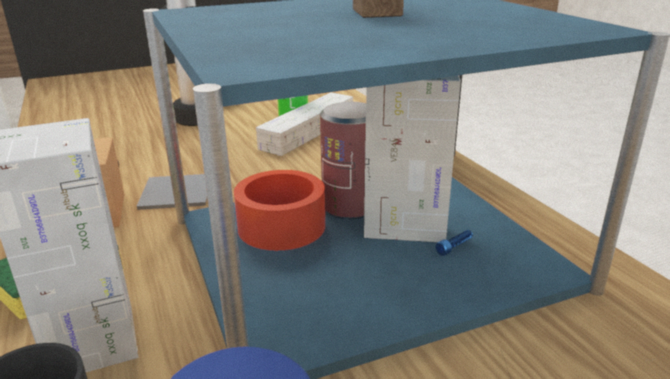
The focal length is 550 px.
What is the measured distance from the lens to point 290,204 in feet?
1.862

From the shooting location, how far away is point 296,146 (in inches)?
33.77

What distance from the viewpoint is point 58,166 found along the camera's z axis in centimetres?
37.0

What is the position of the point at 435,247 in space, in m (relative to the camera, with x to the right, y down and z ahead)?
(0.104, 0.060, 0.568)

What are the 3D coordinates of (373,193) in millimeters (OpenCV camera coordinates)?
(40, 4, 573)

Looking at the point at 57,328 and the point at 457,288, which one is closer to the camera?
the point at 57,328

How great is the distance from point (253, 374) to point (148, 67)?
1.171m

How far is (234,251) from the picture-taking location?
35.0 centimetres

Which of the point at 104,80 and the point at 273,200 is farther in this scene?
the point at 104,80

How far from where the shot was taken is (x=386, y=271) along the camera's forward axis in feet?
1.784

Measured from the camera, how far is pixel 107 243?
406 mm

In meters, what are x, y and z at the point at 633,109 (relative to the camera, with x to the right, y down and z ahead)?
(0.241, -0.065, 0.447)

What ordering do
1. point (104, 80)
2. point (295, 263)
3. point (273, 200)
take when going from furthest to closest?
point (104, 80) > point (273, 200) > point (295, 263)

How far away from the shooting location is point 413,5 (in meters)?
0.561

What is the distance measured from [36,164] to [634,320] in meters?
0.500

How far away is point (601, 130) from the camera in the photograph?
2.596 m

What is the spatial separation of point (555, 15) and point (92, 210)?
421 millimetres

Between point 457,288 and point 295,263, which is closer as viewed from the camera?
point 457,288

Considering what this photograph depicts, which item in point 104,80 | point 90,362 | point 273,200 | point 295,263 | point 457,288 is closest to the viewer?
point 90,362

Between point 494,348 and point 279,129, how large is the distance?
47.7 centimetres

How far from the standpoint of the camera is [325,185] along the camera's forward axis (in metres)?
0.629

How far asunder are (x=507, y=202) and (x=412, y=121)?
22.9 centimetres

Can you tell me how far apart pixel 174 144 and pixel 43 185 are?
244mm
